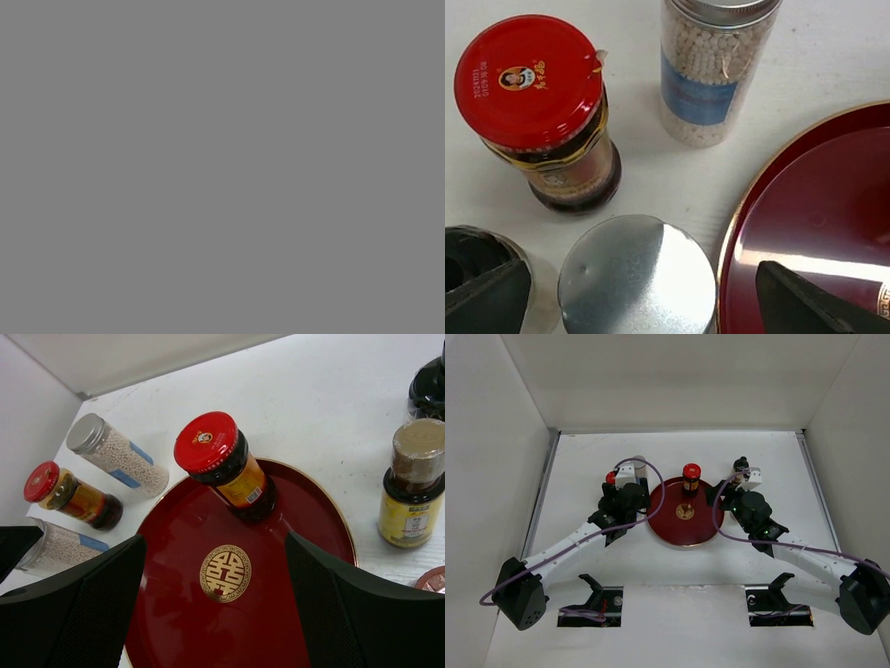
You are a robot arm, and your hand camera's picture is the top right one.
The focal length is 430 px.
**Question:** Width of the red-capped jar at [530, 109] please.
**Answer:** About 62 mm.

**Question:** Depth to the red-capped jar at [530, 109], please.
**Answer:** About 184 mm.

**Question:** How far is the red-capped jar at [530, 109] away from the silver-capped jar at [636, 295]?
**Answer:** About 94 mm.

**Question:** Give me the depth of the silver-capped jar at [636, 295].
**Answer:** About 153 mm.

